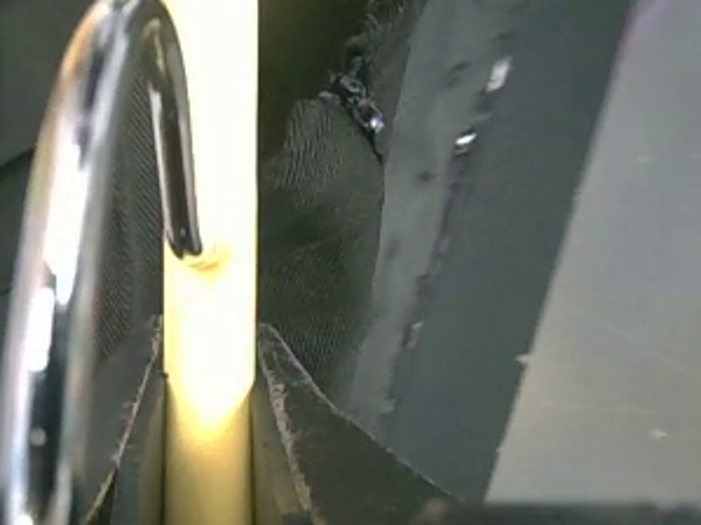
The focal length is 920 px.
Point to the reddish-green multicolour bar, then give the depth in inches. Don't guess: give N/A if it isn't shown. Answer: N/A
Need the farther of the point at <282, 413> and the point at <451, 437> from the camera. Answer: The point at <451, 437>
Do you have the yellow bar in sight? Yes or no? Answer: Yes
